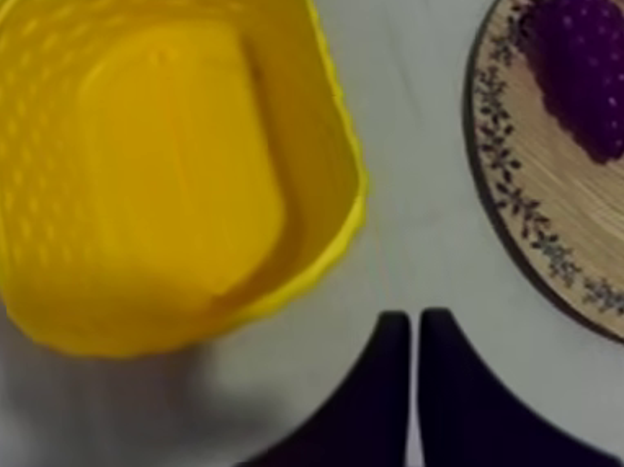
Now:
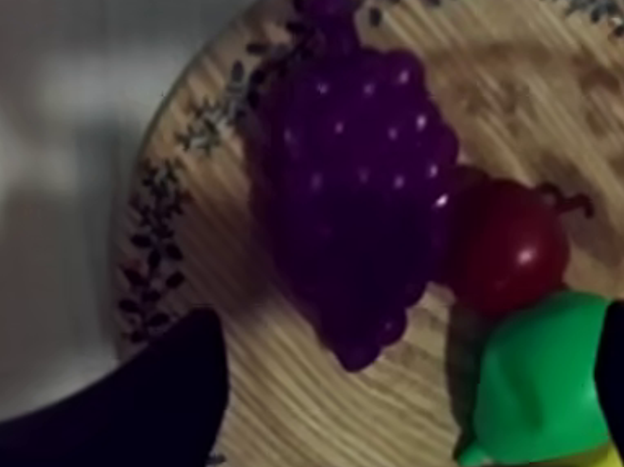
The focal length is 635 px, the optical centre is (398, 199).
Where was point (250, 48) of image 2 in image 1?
[513, 8]
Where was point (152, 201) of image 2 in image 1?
[487, 89]
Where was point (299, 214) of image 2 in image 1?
[577, 57]
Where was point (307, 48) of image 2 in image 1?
[540, 5]
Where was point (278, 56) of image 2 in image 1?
[527, 11]
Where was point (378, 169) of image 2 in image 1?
[604, 30]
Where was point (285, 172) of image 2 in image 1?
[564, 39]
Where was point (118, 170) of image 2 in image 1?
[458, 82]
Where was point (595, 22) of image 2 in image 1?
out of view
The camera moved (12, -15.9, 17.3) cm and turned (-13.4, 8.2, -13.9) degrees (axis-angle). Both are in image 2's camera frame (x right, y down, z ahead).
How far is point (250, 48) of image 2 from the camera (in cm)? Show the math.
Match in image 1: (513, 8)
Lens distortion: too large to triangulate
Depth by eye ≈ 22.6 cm
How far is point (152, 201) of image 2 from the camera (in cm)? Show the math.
Match in image 1: (487, 89)
Lens distortion: too large to triangulate
Depth by eye ≈ 22.1 cm
